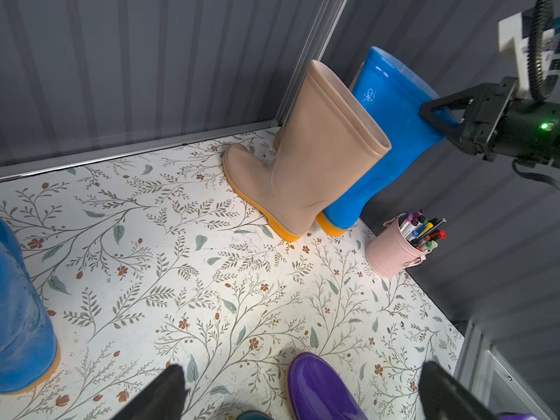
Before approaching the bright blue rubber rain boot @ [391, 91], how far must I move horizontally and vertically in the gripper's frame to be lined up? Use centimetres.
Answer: Right by 13.1 centimetres, then up by 8.6 centimetres.
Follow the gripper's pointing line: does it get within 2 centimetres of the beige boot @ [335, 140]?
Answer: Nope.
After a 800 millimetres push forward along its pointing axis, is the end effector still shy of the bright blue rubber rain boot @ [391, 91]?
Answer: Nope.
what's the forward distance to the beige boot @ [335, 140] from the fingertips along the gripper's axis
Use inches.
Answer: 12.4 inches.
